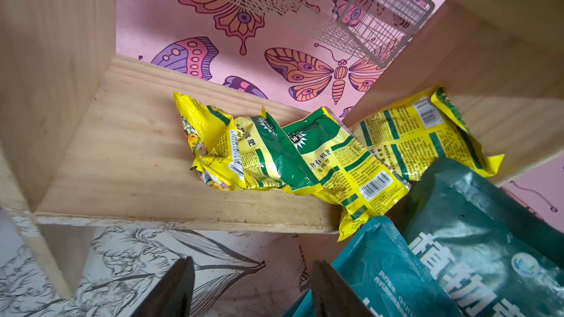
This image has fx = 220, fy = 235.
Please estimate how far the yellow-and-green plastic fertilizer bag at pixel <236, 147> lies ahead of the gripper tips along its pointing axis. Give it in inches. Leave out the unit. 3.4
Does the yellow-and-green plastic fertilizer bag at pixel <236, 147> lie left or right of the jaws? left
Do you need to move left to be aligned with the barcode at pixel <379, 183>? no
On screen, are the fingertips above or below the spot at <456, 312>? above
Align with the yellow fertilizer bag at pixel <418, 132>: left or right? right
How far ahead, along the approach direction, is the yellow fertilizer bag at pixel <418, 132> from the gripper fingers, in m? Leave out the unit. 0.172
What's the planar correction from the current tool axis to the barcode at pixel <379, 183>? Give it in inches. right: 5.5, down: 2.2
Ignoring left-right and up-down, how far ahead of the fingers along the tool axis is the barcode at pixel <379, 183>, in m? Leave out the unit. 0.138
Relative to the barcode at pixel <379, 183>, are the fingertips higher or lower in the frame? lower
